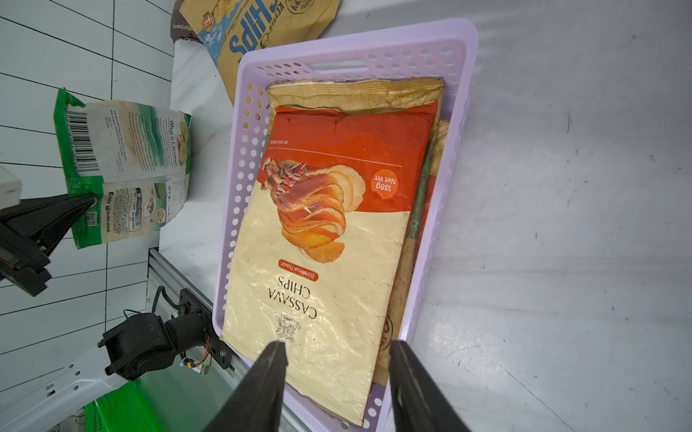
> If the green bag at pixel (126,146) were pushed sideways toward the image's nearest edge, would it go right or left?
Left.
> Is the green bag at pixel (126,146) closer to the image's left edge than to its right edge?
Yes.
